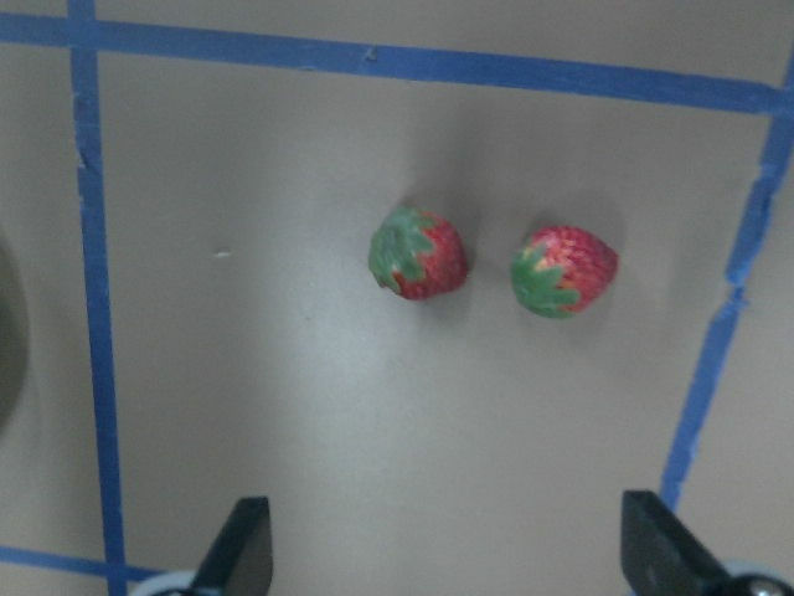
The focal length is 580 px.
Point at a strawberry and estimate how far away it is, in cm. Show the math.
Pixel: (417, 257)
Endpoints: (374, 233), (465, 279)
Size in pixels = sqrt((465 - 374)**2 + (279 - 233)**2) = 102 px
Real size ~ 3.5 cm
Distance = focal length * real size / size in pixels = 580 * 3.5 / 102 = 19.9 cm
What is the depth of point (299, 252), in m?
0.215
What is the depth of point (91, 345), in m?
0.235
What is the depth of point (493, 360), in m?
0.223
